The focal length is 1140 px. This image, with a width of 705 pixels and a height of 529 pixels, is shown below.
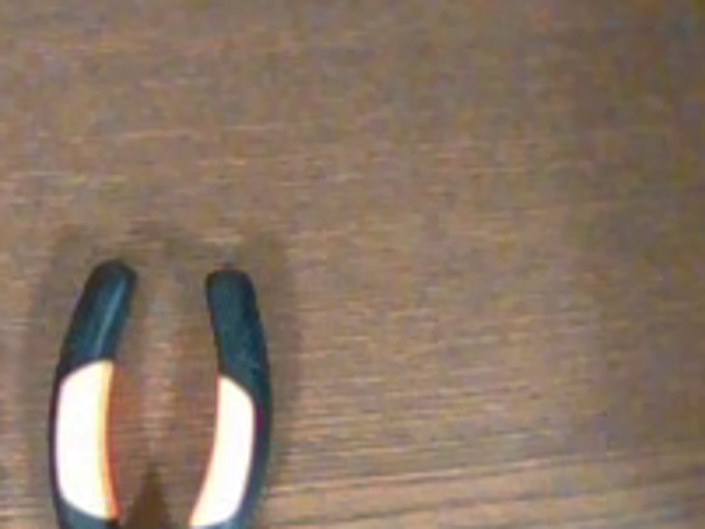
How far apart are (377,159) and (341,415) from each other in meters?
0.067

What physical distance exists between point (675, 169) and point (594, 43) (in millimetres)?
39

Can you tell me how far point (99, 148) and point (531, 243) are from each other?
0.380ft

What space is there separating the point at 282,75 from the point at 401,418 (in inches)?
3.76

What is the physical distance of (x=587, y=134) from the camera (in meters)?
0.305

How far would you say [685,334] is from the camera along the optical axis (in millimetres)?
298

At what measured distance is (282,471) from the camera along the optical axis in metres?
0.290

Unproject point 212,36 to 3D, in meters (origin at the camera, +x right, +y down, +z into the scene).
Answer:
(-0.039, -0.062, 0.306)

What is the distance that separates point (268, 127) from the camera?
0.302 metres

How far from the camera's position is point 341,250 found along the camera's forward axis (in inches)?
11.75

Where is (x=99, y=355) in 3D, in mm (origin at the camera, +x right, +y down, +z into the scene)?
(-62, 22, 275)

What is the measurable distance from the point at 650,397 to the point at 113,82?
161mm

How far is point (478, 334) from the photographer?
0.297 meters

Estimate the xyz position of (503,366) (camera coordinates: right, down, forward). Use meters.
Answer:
(0.037, 0.025, 0.296)

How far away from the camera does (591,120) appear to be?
1.002ft

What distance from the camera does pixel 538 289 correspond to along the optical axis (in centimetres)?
29.9

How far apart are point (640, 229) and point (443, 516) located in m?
0.089

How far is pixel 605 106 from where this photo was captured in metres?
0.306
